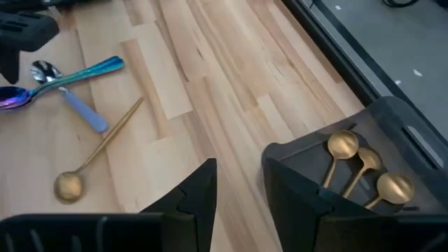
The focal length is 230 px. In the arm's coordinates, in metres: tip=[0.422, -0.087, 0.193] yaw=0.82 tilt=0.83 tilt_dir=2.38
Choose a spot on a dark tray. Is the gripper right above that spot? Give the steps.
Dark tray: pixel (392, 126)
Spot straight below the gripper: (228, 213)
Gap right in the image ≈ 0.204 m
Gap up in the image ≈ 0.099 m
Image right, in the arm's axes = (cos(yaw), sin(yaw)) = (cos(0.82), sin(0.82)) = (0.682, 0.731)
Image up, in the arm's axes = (-sin(yaw), cos(yaw)) = (-0.731, 0.682)
Move = gap right * image right + gap up * image up = 0.204 * (0.682, 0.731) + 0.099 * (-0.731, 0.682) = (0.067, 0.217) m
Target = tip + move = (0.422, -0.087) + (0.067, 0.217) = (0.489, 0.130) m
Length of the move = sqrt(0.067^2 + 0.217^2) = 0.227 m
Lined up (within 0.02 m)? 0.227 >= 0.02, so no
